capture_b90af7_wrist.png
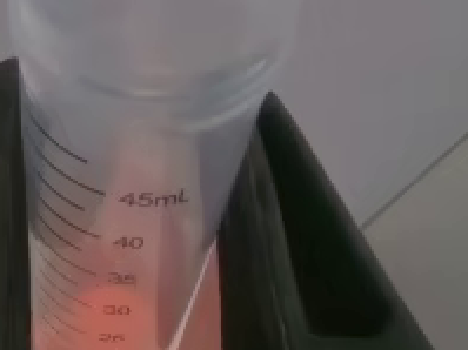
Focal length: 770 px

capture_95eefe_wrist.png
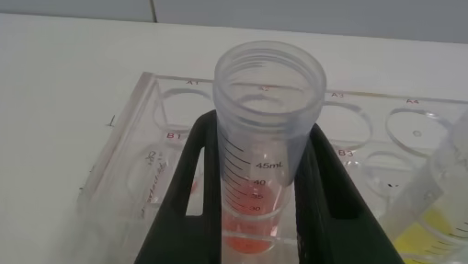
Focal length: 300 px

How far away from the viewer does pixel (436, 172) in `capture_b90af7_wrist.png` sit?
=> ~19.2 inches
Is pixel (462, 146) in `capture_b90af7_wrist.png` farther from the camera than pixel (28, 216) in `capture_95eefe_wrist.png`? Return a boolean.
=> true
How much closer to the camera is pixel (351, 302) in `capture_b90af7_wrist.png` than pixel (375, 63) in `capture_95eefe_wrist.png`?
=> 7.7 inches
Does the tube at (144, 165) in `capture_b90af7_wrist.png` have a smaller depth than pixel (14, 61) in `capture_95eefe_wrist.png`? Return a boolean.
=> true
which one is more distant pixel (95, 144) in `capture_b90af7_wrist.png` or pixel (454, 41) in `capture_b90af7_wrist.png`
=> pixel (454, 41) in `capture_b90af7_wrist.png`
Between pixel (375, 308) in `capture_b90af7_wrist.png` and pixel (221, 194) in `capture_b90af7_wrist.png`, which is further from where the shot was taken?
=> pixel (221, 194) in `capture_b90af7_wrist.png`
